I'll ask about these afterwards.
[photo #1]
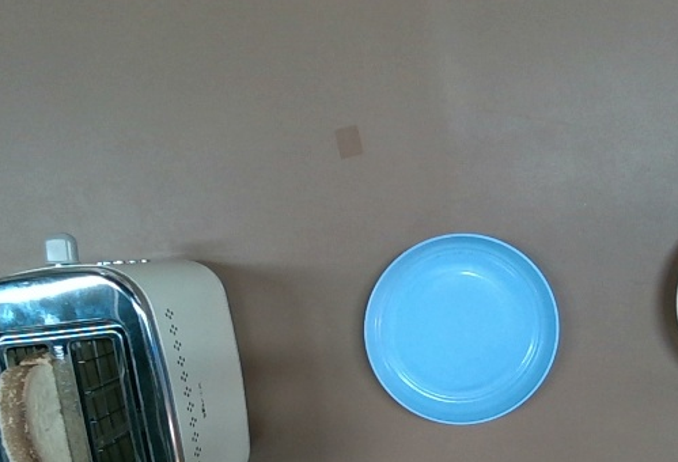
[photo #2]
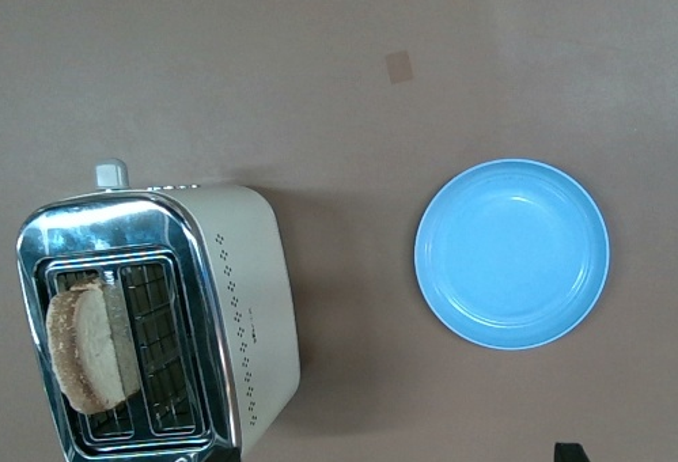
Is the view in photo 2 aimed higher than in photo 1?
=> no
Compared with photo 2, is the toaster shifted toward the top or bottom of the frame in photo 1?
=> bottom
